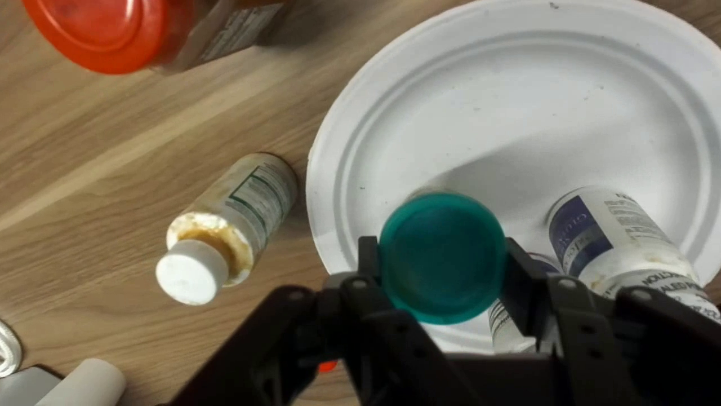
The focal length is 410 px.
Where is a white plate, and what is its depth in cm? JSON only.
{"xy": [532, 99], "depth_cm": 20.3}
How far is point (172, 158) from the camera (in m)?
0.256
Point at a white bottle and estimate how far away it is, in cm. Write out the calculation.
Location: (221, 230)
Edge pixels: (198, 198), (257, 261)
Apparent size = sqrt((257 - 198)^2 + (261 - 198)^2) = 86 px
Physical size: about 4.0 cm
Depth = focal length * physical size / apparent size = 410 * 4.0 / 86 = 19.1 cm
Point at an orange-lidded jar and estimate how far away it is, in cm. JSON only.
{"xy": [119, 35], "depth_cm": 11.3}
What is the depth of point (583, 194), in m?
0.216
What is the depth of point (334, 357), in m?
0.120
